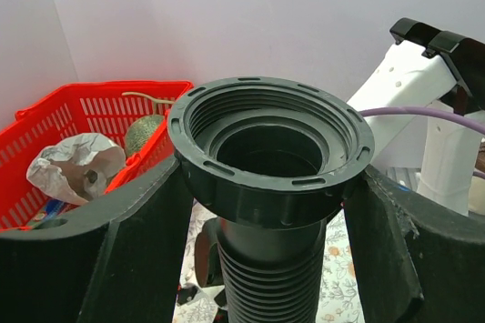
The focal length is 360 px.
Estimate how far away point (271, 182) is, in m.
0.097
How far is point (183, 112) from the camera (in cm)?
12.2
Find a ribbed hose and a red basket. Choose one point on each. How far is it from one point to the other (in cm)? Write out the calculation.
Ribbed hose: pixel (276, 297), depth ≈ 13.5 cm
Red basket: pixel (77, 108), depth ≈ 82.6 cm
Offset in the image plane ≈ 46.2 cm
Depth offset = 82.6 - 13.5 = 69.1 cm
Straight-line distance = √(offset in the image plane² + depth offset²) = √(46.2² + 69.1²) = 83.1 cm
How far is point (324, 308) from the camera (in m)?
0.558
